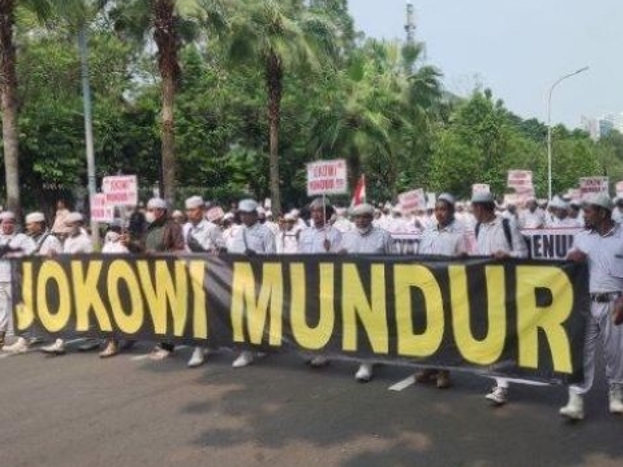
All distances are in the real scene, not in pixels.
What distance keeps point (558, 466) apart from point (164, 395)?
3656mm

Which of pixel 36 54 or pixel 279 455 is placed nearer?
pixel 279 455

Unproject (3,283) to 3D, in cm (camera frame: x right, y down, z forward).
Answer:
(-370, 60, 934)

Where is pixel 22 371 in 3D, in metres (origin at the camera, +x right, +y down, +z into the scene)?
(-3.09, 1.48, 8.28)

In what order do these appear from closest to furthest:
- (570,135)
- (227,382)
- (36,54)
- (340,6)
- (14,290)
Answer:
(227,382)
(14,290)
(36,54)
(340,6)
(570,135)

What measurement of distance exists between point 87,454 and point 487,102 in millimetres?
38868

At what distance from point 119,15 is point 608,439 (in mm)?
16865

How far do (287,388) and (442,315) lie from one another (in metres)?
1.63

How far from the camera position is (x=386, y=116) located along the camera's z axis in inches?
1256

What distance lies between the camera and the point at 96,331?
8.81 m

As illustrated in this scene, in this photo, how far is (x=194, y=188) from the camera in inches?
1323

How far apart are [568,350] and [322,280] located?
246cm

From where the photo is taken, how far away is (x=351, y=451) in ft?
17.1

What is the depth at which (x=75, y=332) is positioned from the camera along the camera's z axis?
889 centimetres

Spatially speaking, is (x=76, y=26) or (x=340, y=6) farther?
(x=340, y=6)

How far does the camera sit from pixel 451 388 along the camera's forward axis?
676cm

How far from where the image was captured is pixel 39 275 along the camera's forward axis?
9.10m

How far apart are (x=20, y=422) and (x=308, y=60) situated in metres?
18.9

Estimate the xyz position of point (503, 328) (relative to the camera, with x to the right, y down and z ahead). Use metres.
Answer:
(1.57, 0.78, 6.08)

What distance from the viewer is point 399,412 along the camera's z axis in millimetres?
6089

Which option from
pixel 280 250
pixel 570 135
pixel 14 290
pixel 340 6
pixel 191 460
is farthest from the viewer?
pixel 570 135

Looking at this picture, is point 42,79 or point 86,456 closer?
point 86,456

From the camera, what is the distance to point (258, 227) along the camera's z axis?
863cm
